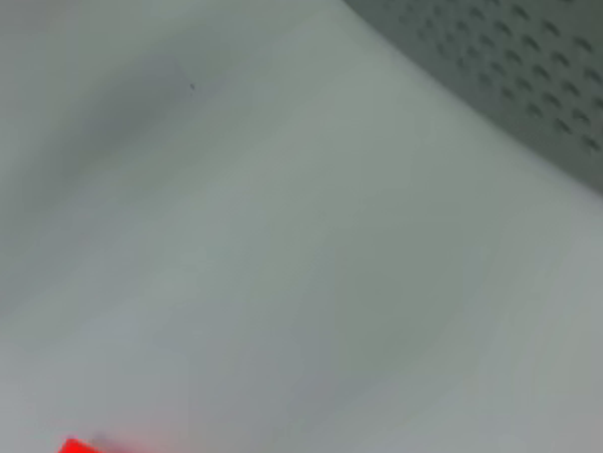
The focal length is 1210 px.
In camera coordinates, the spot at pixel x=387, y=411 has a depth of 0.34 m.
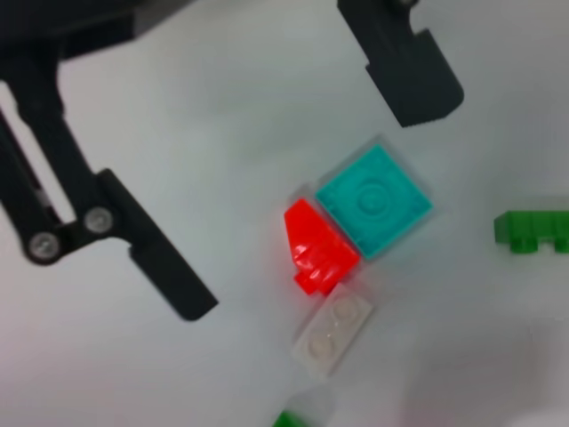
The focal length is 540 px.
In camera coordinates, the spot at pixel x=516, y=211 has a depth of 0.20 m.
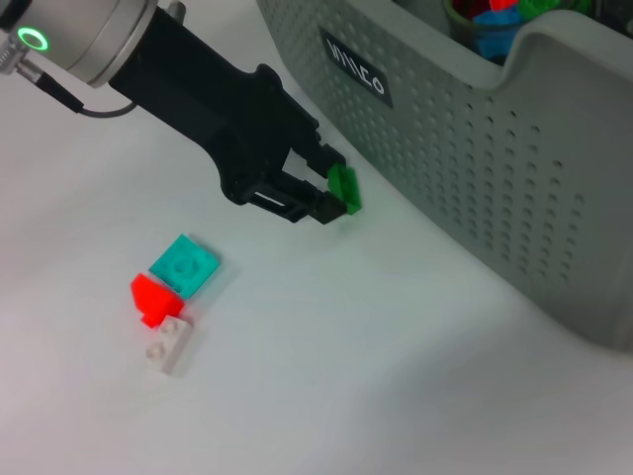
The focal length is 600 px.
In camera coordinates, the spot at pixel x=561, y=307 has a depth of 0.29 m.
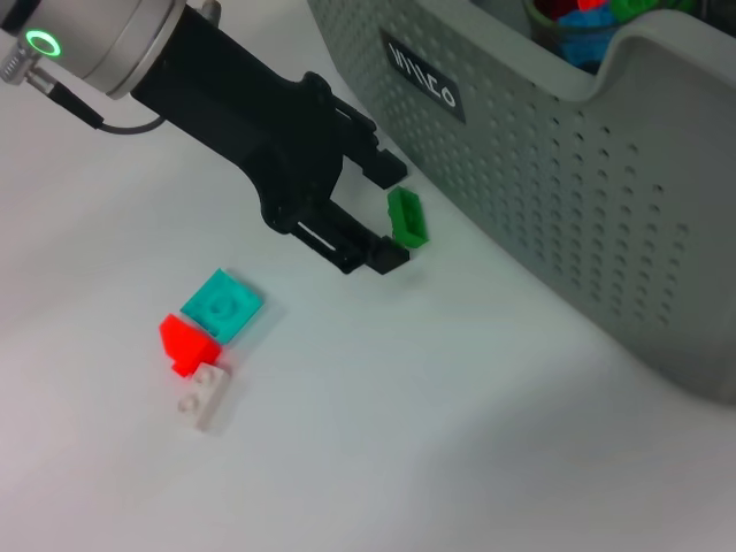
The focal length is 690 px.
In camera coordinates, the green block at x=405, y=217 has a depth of 0.37 m.
